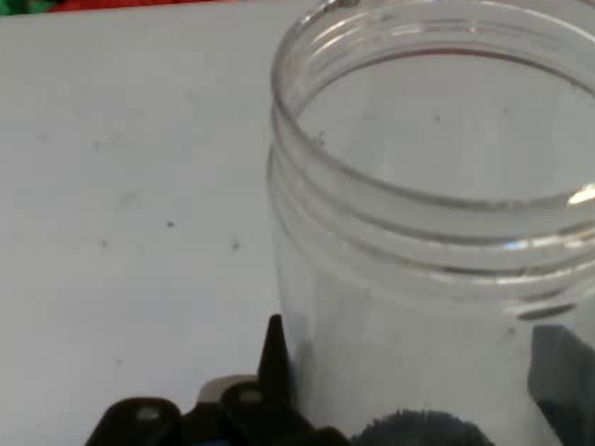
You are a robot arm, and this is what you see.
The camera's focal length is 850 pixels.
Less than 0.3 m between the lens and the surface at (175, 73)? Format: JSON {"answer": false}
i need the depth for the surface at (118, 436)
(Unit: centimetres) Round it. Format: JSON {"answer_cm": 13}
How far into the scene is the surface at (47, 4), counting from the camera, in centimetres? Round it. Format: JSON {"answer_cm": 83}
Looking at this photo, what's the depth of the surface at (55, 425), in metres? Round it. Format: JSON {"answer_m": 0.35}
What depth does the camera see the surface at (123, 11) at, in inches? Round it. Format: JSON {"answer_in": 26}
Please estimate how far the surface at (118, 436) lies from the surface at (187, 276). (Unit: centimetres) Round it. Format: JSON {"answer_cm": 29}
